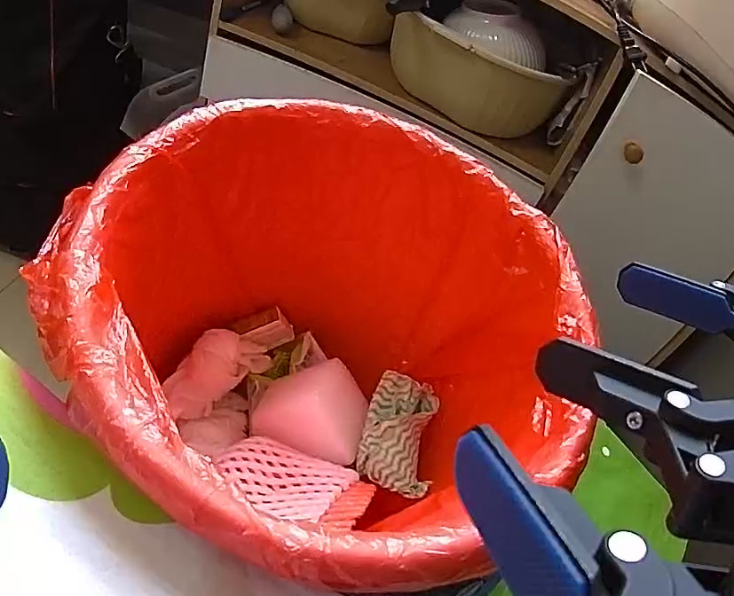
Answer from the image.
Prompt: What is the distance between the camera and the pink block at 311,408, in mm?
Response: Approximately 365 mm.

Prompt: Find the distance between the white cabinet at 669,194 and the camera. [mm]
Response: The camera is 554 mm from the white cabinet at 669,194.

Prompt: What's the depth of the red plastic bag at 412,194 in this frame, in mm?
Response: Approximately 343 mm.

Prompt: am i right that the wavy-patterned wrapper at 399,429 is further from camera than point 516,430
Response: yep

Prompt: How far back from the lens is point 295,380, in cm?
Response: Its depth is about 37.8 cm.

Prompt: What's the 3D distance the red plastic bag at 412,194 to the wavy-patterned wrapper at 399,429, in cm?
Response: Just about 15.2 cm.

